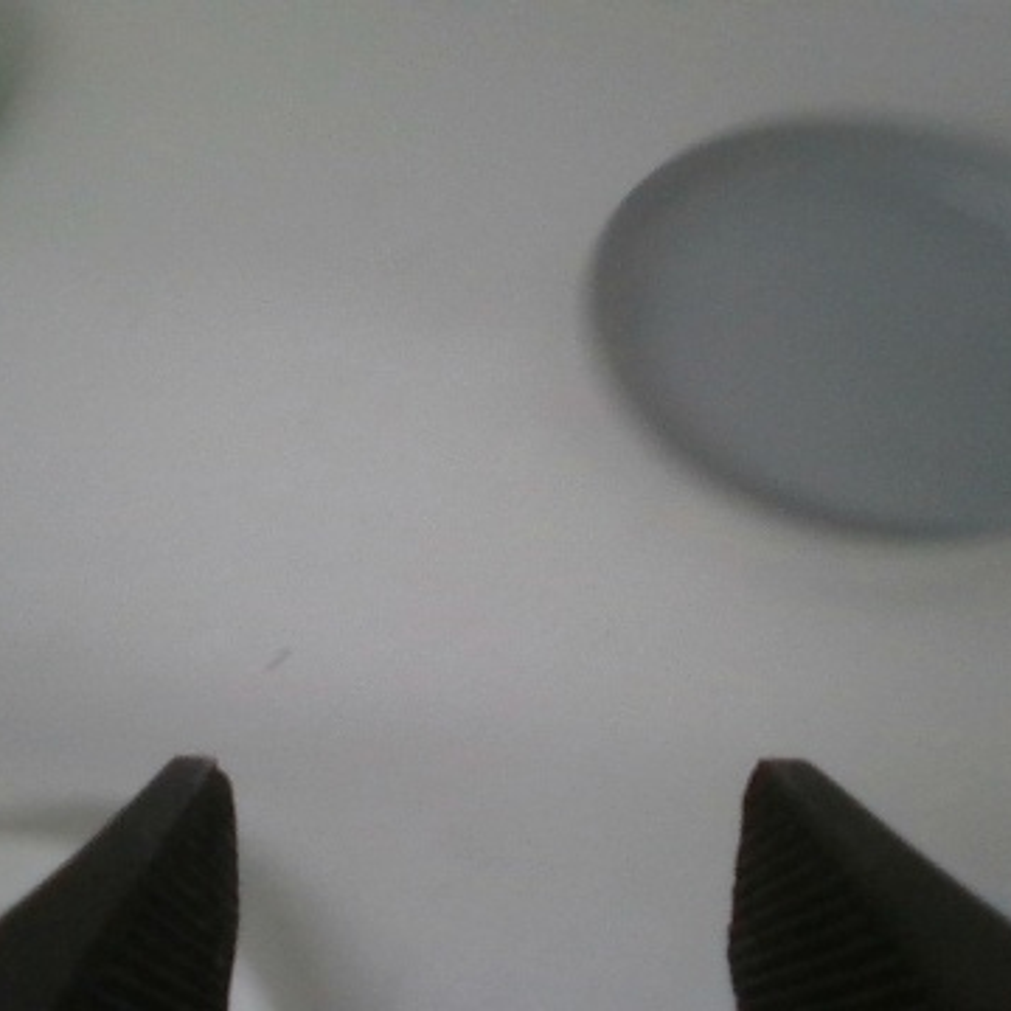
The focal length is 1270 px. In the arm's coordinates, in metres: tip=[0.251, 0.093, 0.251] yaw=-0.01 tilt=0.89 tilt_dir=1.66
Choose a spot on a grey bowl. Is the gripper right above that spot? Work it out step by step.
Grey bowl: at (880, 318)
Spot straight below the gripper: below the image
Error right in the image ≈ 0.124 m
Error up in the image ≈ 0.247 m
Image right, in the arm's axes = (cos(yaw), sin(yaw)) = (cos(-0.01), sin(-0.01)) = (1.000, -0.010)
Image up, in the arm's axes = (-sin(yaw), cos(yaw)) = (0.010, 1.000)
Move = error right × image right + error up × image up = 0.124 × (1.000, -0.010) + 0.247 × (0.010, 1.000) = (0.126, 0.246) m
New position = tip + move = (0.251, 0.093) + (0.126, 0.246) = (0.377, 0.339) m
Distance to move = √(0.126² + 0.246²) = 0.276 m
Lined up (within 0.02 m)? 0.276 ≥ 0.02, so no
